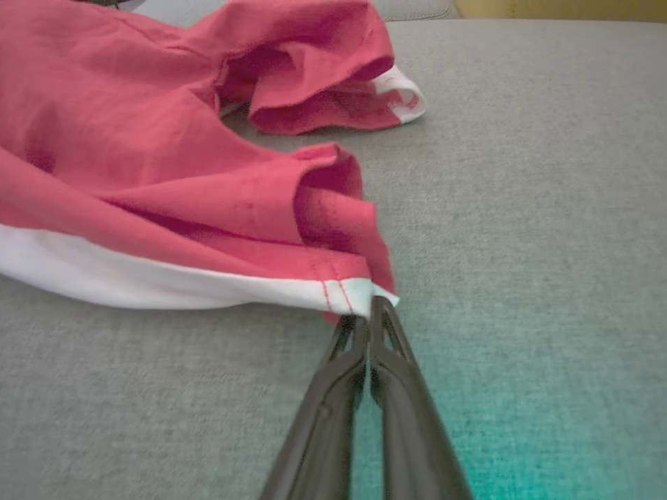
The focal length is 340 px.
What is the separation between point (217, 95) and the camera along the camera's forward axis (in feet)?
0.526

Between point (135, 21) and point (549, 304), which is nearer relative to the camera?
point (549, 304)

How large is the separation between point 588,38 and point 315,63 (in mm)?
232

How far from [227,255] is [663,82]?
263 mm

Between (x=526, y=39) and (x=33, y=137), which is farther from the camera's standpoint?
(x=526, y=39)

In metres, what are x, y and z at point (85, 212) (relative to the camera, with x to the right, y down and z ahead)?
(-0.078, -0.012, 0.115)

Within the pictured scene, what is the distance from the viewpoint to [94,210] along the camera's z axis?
0.115m

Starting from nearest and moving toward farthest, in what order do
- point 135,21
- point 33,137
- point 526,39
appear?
1. point 33,137
2. point 135,21
3. point 526,39

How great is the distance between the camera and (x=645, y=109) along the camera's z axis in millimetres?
165

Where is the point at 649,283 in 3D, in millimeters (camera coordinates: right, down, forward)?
(105, 11, 105)

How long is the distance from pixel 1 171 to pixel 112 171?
33 mm

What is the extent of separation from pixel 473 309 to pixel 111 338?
0.398 ft

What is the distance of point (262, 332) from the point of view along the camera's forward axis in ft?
0.379

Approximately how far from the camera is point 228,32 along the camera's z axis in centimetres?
15.5

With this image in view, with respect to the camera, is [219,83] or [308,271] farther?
[219,83]

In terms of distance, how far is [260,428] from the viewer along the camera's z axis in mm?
99

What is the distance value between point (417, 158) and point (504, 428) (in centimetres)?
11.3

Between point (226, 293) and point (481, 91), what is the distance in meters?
0.177

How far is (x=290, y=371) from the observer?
107 millimetres

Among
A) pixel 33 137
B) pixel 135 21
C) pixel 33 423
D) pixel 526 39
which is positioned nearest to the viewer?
pixel 33 423

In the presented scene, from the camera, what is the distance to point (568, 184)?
136 millimetres

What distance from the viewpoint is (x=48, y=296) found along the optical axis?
13.5cm

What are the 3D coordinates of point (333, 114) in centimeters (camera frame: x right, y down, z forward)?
(0.0, -6.3, 16.2)
